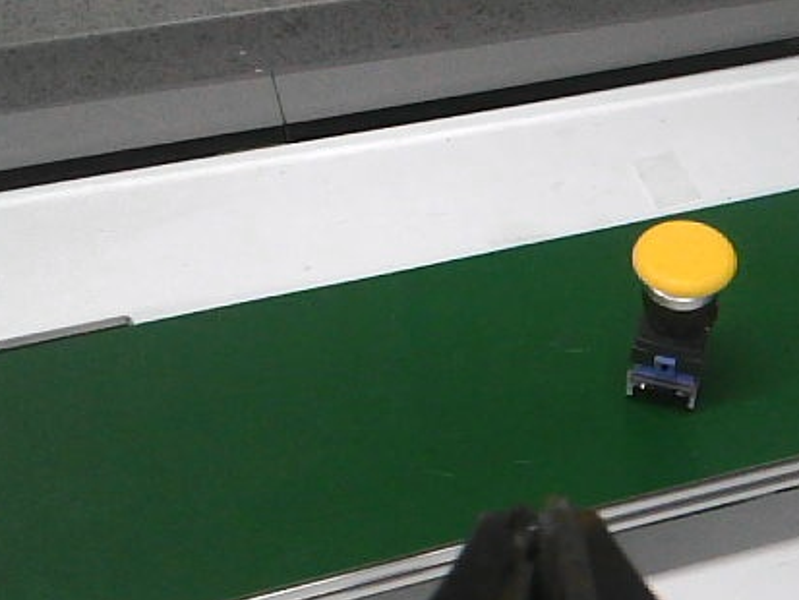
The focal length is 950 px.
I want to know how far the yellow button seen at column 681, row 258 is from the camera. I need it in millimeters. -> 348 mm
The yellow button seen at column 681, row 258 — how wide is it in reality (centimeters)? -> 3.8 cm
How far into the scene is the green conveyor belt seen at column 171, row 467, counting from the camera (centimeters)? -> 38.5 cm
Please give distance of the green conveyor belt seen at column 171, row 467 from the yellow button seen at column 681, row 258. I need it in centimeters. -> 21.9 cm
